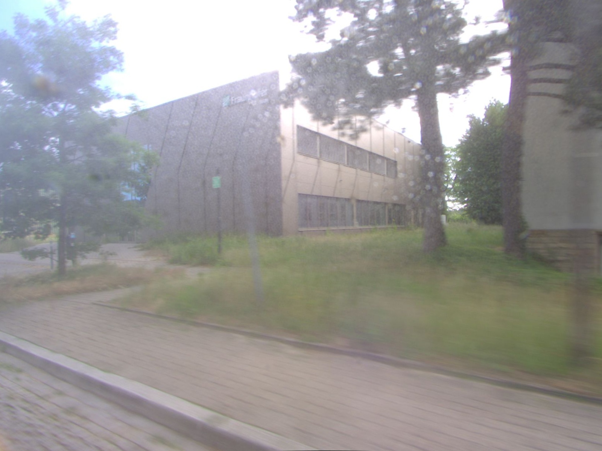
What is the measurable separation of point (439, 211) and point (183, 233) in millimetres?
16336

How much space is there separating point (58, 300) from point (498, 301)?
809 cm

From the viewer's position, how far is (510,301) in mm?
5355

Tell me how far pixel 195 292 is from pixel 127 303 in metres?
1.58

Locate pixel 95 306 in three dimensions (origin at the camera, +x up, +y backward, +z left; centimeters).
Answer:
(-140, -684, 367)

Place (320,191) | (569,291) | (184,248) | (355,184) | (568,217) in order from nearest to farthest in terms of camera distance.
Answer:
(569,291)
(568,217)
(184,248)
(320,191)
(355,184)

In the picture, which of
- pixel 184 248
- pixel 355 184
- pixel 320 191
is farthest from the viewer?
pixel 355 184

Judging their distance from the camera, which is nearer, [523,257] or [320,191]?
[523,257]

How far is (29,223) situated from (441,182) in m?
11.1

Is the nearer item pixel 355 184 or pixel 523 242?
pixel 523 242

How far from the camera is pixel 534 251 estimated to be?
1399 cm

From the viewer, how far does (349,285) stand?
633 cm

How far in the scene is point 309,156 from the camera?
77.6 feet

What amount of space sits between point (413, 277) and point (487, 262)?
2747mm

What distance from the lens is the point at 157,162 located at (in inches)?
417

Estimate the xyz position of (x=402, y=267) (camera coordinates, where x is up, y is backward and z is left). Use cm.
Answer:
(-95, -866, -243)

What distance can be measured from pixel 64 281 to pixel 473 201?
1718 inches

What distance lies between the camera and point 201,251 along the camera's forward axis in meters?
14.2

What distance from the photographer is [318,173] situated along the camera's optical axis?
2455cm

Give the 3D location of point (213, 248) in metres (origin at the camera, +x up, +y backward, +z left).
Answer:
(-0.87, -14.85, 3.44)

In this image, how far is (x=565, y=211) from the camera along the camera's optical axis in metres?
13.4

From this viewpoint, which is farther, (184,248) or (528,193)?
(184,248)

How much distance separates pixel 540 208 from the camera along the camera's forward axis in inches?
547
